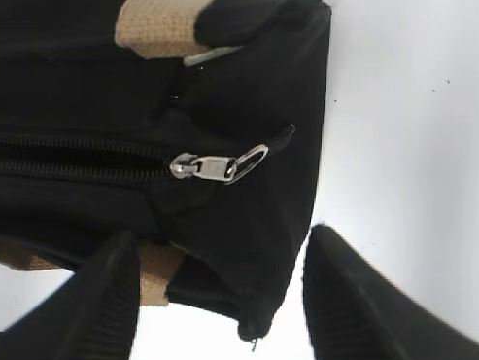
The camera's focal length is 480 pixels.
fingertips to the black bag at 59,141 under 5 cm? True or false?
False.
